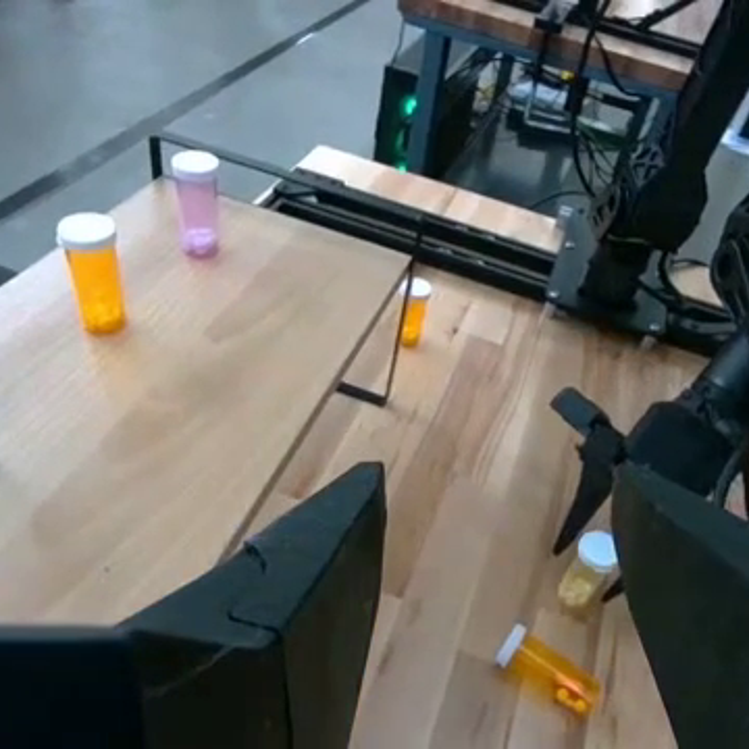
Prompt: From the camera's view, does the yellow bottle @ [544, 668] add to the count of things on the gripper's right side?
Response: Yes.

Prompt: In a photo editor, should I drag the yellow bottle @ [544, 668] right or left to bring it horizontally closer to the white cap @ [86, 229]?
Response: Left.

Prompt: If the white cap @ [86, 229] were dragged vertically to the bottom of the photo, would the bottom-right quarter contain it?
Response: No.

